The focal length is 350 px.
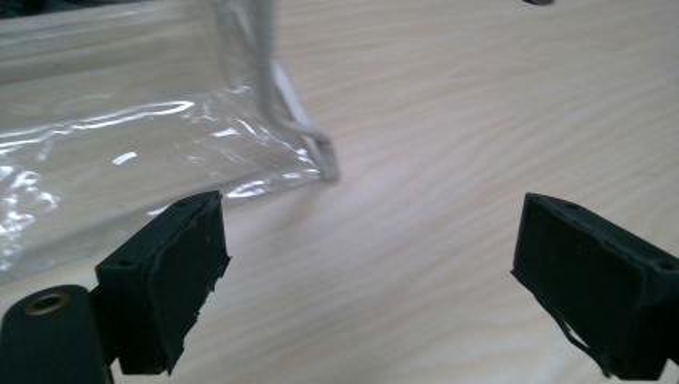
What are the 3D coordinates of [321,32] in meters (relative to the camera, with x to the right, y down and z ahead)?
(-0.016, -0.140, 0.303)

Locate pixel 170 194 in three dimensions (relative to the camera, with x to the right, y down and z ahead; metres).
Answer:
(-0.100, 0.001, 0.206)

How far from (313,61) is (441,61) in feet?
0.361

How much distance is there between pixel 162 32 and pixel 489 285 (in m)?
0.307

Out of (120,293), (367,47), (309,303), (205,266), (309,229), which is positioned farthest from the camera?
(367,47)

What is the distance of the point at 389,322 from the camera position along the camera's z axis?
179 mm

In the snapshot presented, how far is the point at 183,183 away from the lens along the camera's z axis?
0.211m

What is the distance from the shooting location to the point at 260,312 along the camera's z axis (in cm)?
17.6

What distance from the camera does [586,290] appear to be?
0.236 feet

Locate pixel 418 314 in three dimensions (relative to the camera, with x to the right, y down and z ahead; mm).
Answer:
(42, 64, 183)

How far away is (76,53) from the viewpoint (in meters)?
0.260

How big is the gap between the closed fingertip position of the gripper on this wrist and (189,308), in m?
0.060

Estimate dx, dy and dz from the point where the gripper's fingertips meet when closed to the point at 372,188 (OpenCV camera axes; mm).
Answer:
(11, -10, 109)

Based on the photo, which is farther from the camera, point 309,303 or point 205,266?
point 309,303

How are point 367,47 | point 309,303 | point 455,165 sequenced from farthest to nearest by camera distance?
point 367,47, point 455,165, point 309,303

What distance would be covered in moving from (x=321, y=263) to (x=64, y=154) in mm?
173

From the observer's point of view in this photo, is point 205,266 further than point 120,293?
Yes

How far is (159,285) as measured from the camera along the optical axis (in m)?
0.065

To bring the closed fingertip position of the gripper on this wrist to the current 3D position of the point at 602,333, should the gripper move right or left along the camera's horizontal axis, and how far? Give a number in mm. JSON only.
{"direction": "right", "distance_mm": 43}

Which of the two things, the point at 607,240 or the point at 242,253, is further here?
the point at 242,253

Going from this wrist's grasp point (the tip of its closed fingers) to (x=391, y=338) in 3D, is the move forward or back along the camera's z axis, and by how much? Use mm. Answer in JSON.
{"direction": "forward", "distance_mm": 62}

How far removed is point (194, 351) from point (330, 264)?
78 millimetres

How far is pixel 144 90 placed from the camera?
247 millimetres

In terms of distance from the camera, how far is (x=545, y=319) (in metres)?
0.188

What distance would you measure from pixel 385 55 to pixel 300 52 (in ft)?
0.236

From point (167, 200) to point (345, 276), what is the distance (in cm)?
11.3

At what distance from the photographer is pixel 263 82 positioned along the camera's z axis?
263 millimetres
